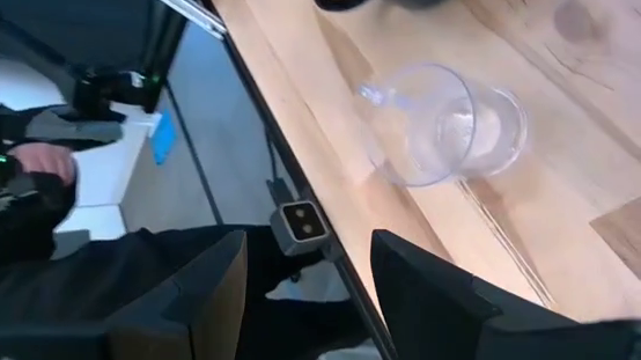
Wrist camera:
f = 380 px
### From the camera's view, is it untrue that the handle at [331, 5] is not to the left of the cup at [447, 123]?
Yes

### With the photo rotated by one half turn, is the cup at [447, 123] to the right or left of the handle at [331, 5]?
Left

